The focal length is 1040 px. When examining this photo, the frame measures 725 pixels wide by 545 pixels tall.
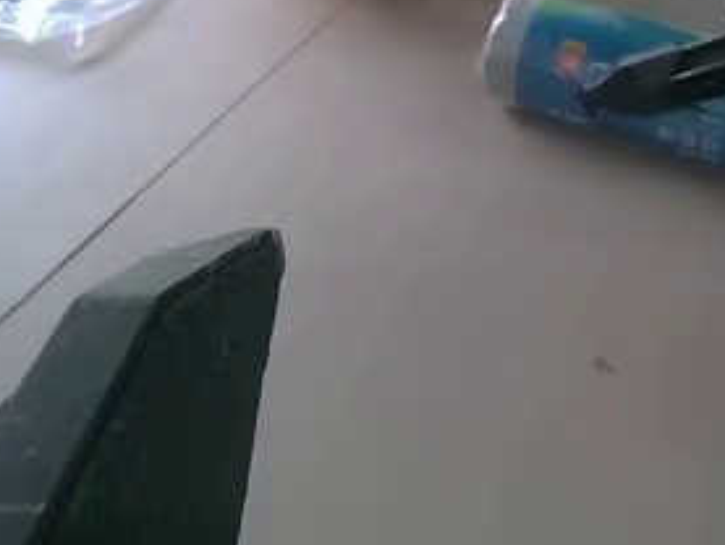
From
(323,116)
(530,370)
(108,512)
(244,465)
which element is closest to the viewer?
(108,512)

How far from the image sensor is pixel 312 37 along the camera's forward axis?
0.538m

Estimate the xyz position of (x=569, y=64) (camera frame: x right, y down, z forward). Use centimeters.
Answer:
(8.7, -8.8, 42.8)

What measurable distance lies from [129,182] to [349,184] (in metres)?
0.091

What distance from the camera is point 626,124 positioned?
42.9 centimetres

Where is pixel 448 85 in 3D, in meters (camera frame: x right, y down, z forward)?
(0.042, -0.091, 0.498)

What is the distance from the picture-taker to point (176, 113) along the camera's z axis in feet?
1.601

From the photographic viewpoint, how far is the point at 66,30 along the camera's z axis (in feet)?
1.799

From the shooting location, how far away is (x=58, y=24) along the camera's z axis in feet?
1.814

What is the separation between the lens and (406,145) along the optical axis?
0.461 meters

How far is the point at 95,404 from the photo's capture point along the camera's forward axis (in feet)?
0.229

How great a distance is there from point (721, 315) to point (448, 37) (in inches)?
9.20

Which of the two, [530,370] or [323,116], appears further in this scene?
[323,116]

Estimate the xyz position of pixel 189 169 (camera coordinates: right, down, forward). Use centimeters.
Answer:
(-7.2, -4.5, 45.5)

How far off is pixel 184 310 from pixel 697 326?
1.022 ft

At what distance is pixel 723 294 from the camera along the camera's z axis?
0.373m

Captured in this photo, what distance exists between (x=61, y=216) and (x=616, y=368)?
0.229 m

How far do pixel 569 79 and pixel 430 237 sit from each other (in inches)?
3.65

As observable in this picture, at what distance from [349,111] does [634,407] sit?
0.706ft

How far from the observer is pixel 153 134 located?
18.72 inches

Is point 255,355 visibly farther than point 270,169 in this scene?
No

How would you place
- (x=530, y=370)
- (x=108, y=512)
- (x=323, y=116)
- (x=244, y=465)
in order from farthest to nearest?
(x=323, y=116) > (x=530, y=370) > (x=244, y=465) > (x=108, y=512)

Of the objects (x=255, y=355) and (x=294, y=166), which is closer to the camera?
(x=255, y=355)
